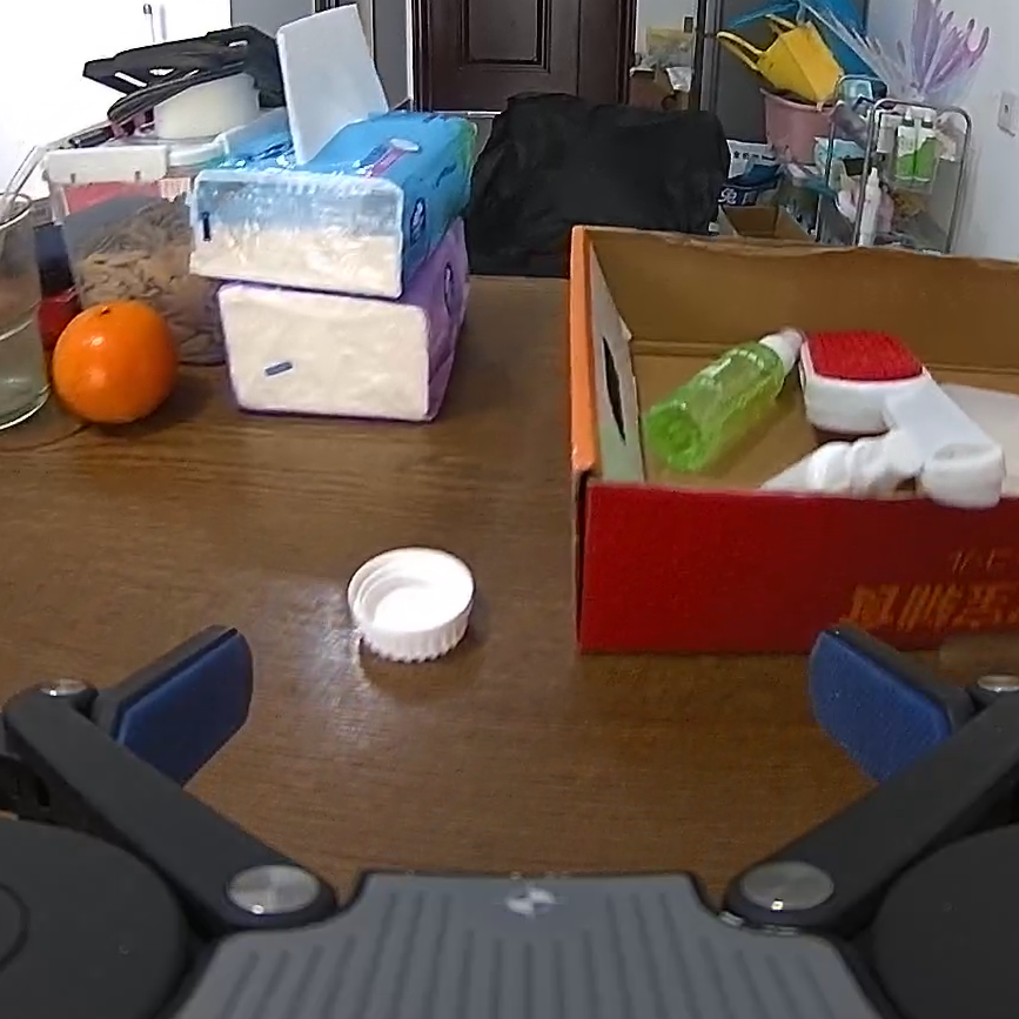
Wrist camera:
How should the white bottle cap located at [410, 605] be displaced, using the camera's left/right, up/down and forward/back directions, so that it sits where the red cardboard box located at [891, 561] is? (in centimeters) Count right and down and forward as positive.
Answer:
[15.2, -1.8, -2.9]
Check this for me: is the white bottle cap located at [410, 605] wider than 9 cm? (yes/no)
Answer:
No
